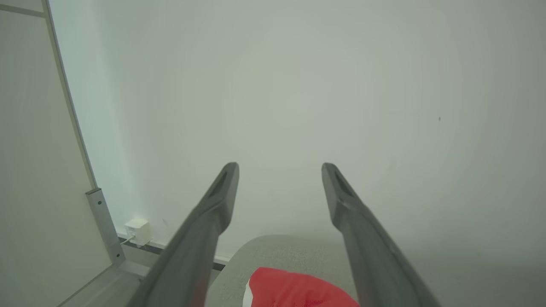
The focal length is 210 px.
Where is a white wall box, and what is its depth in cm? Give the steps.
Location: (137, 232)
Edge pixels: (137, 218), (140, 247)
Apparent span = sqrt((140 - 137)^2 + (247 - 218)^2) = 29 px
Real span ≈ 11.6 cm
Distance = focal length * real span / apparent span = 210 * 11.6 / 29 = 84.0 cm
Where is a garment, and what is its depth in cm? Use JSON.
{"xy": [299, 291], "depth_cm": 27.0}
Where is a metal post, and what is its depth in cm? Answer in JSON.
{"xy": [104, 226], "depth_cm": 75.8}
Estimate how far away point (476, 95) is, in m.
0.413
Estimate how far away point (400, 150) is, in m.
0.484
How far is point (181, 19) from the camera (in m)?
0.569
